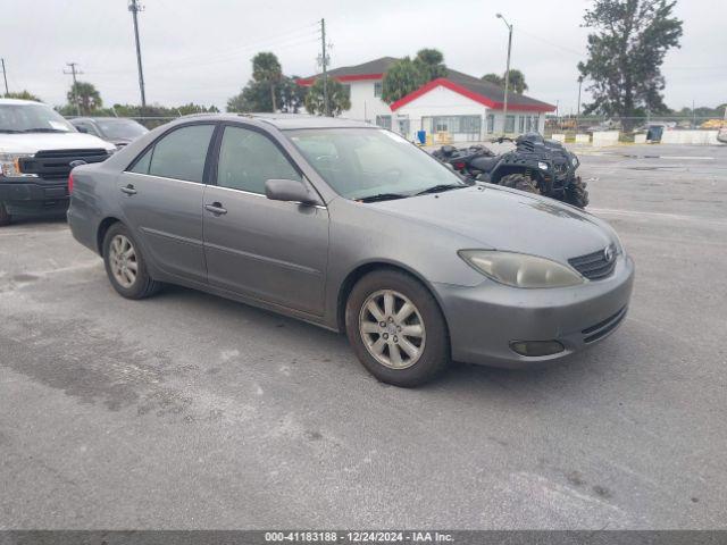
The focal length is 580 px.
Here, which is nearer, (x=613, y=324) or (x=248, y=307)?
(x=613, y=324)

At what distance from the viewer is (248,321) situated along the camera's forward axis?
4.65 metres

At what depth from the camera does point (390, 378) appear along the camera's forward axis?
11.5 ft

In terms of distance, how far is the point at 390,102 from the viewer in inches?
2042

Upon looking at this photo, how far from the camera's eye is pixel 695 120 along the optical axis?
49406 millimetres

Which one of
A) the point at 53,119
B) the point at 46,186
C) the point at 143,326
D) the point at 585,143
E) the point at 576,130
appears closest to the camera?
the point at 143,326

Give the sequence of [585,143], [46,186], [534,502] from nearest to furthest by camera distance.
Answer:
[534,502]
[46,186]
[585,143]

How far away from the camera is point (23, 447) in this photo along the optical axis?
9.50 feet

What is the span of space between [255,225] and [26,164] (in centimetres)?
603

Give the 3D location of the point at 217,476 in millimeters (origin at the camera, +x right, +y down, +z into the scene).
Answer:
(-667, 932, 2672)

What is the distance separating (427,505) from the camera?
2.46 metres

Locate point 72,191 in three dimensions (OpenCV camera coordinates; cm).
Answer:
(-279, -78, 559)

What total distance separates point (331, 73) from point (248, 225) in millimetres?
65538

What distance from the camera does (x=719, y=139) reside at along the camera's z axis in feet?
107

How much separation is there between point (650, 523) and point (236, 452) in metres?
1.85

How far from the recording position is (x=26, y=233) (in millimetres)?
8289

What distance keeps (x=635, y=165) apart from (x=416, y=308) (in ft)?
67.0

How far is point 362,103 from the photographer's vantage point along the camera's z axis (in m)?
61.0

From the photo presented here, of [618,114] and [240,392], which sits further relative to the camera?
[618,114]

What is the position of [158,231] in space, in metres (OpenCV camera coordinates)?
(-1.65, -0.33, 4.69)

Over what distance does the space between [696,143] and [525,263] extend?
40620 mm

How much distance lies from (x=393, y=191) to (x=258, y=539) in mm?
2417

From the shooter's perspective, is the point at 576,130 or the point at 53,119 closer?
the point at 53,119
